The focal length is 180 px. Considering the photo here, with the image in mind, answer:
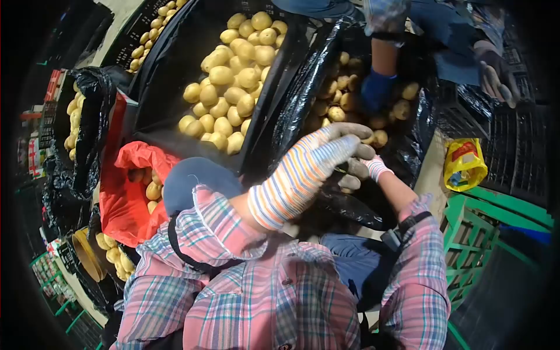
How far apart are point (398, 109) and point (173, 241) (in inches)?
25.39

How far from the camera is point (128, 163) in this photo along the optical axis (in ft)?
1.166

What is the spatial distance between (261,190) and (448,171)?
0.931 metres

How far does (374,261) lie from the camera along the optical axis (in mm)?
345

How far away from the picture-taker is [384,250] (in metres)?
0.359

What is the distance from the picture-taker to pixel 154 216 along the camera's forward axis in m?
0.312

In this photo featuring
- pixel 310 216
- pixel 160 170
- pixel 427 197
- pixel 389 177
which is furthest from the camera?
pixel 310 216

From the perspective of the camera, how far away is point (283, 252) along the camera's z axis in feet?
1.028

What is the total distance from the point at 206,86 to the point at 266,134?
0.315m

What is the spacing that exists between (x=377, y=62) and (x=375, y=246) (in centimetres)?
45.4

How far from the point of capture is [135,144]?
0.320m

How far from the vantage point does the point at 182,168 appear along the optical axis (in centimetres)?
24.0

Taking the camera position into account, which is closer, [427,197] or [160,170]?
[427,197]

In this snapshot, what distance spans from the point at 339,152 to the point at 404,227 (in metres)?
0.248

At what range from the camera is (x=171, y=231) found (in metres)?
0.201

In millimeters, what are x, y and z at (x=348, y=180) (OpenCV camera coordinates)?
(76, 8, 212)

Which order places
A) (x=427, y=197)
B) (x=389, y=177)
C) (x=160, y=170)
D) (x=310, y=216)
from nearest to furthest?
(x=427, y=197) → (x=160, y=170) → (x=389, y=177) → (x=310, y=216)

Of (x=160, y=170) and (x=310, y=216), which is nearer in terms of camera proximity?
(x=160, y=170)

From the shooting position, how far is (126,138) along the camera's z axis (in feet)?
1.448

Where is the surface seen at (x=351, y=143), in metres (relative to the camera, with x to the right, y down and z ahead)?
(0.062, -0.030, 0.164)

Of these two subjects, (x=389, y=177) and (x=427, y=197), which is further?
(x=389, y=177)

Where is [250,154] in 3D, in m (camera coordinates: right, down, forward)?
(-0.087, -0.047, 0.421)

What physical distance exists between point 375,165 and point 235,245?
40.1cm
